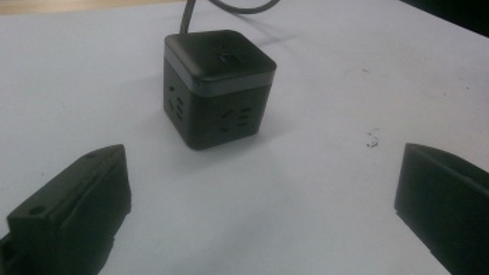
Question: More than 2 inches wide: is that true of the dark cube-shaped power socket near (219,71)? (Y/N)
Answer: Y

